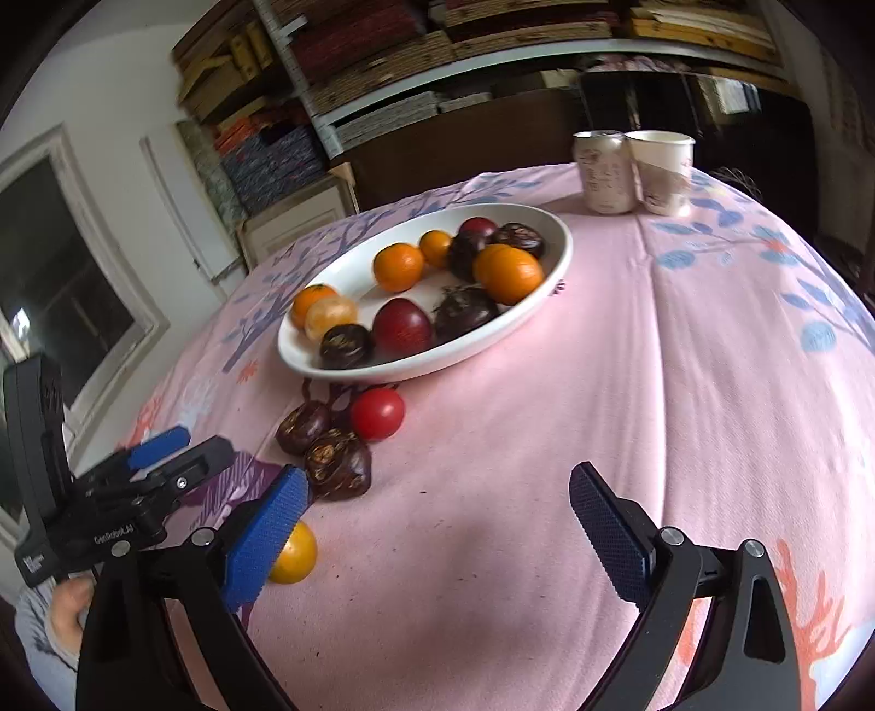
- Could you tell me the width of the red fruit seen at x=378, y=411?
- 3.1 centimeters
- Figure out whether the red fruit seen at x=378, y=411 or the orange seen at x=399, y=265 is nearer the camera.
- The red fruit
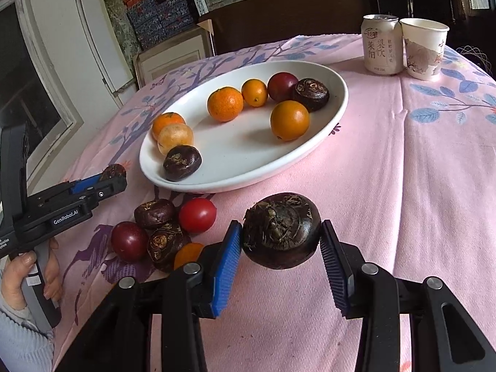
- Could you tell me the width of the orange seen at x=289, y=117?
- 3.6 centimeters
- Figure out whether the can or the paper cup seen at x=425, y=36 is nearer the camera.
- The paper cup
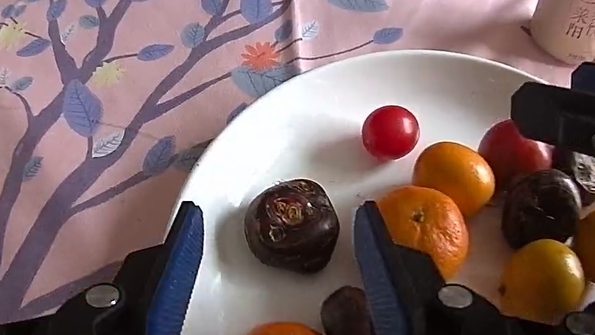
- Could you tell me the width of the dark chestnut seen at x=289, y=224?
- 4.1 centimeters
- Figure out whether the white plate or the dark chestnut seen at x=289, y=224 is nearer the camera.
- The dark chestnut
